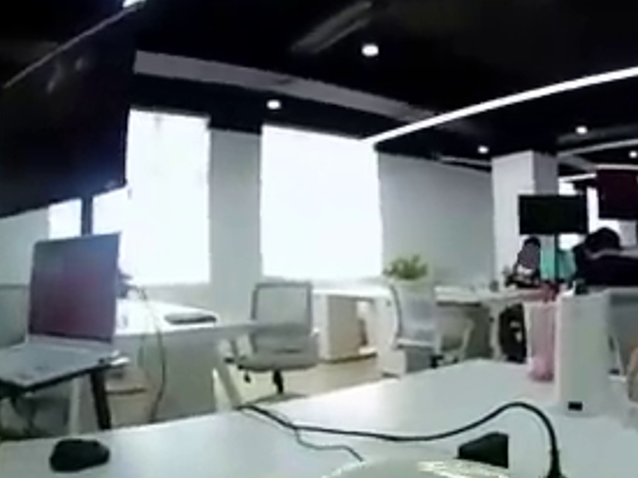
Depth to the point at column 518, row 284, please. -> 3.995 meters
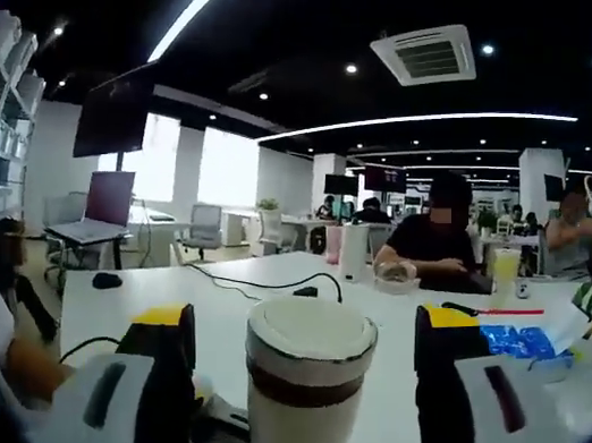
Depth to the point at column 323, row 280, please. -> 0.860 meters
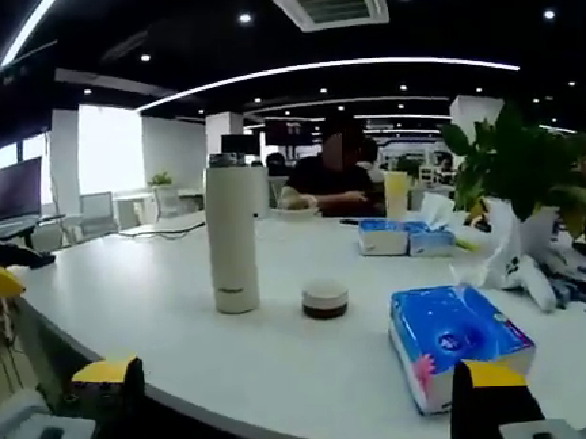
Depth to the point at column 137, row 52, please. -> 3.254 meters
